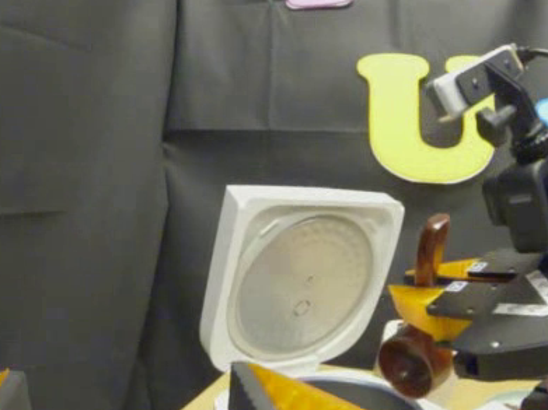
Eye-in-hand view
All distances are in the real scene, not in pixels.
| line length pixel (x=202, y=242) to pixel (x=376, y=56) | 0.681 metres |
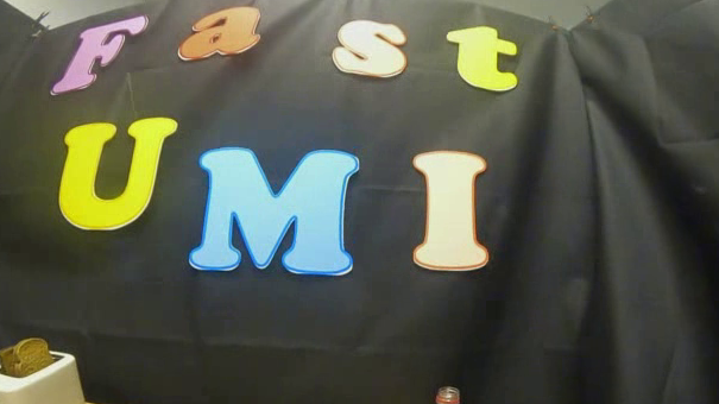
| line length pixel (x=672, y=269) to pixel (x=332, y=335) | 0.713 metres |
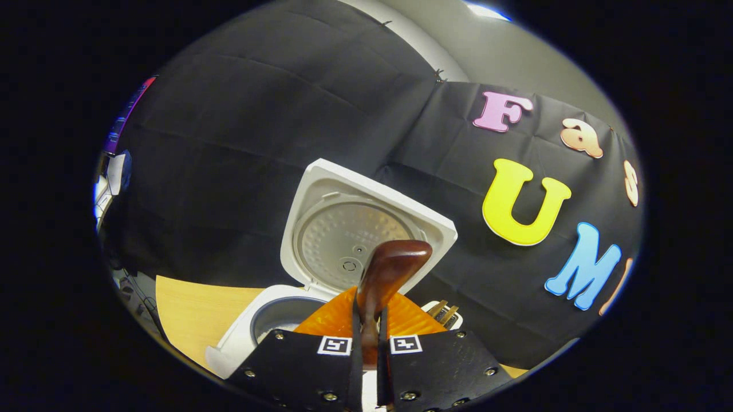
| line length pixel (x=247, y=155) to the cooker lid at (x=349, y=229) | 0.563 metres |
